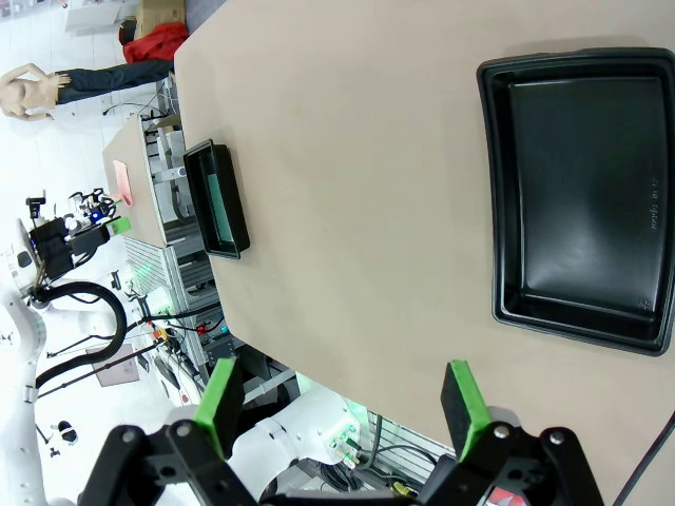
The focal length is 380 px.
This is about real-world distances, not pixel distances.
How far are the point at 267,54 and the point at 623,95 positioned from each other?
0.39m

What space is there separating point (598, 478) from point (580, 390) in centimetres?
10.6

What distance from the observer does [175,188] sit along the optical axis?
7.068 feet

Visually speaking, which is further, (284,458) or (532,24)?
(284,458)

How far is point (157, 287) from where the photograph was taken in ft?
5.89

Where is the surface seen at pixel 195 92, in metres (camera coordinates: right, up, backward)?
(-0.250, 0.293, -0.575)

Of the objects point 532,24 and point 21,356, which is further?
point 21,356

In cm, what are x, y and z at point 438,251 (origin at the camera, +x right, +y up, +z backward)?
(8.5, 1.0, -32.8)

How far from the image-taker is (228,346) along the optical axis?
1.85 metres

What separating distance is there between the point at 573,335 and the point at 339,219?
265 millimetres

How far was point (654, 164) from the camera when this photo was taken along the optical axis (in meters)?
0.17

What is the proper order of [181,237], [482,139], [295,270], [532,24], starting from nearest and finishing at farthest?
[532,24] → [482,139] → [295,270] → [181,237]

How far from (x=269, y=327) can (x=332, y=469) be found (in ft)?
1.76

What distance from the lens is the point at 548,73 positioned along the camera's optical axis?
0.20 metres

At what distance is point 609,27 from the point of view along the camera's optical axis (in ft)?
0.54

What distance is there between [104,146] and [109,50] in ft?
2.85

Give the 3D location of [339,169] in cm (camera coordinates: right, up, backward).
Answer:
(-0.2, 9.7, -38.7)

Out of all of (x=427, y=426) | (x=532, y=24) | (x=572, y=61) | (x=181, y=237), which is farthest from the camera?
(x=181, y=237)

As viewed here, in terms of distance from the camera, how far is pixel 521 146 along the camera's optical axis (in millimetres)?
241

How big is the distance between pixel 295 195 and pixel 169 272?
133.4cm

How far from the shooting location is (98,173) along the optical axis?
259.5 centimetres

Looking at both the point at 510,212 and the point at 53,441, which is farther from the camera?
the point at 53,441

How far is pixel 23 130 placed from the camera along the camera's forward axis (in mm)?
2058
